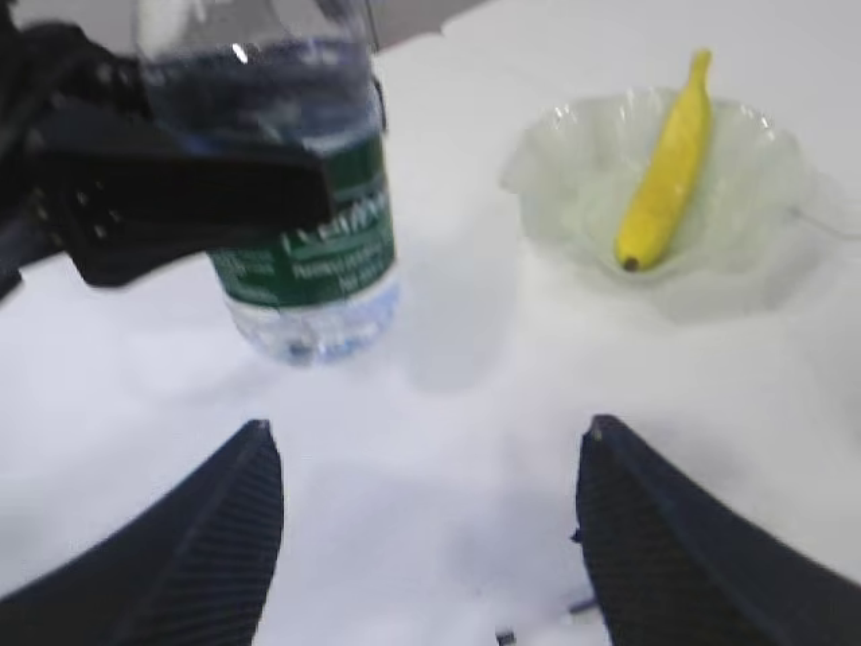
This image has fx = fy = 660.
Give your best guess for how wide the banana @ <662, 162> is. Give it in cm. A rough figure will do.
4
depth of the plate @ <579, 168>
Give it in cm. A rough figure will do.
59
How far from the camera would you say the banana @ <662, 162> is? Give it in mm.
540
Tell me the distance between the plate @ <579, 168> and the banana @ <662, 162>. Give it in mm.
76
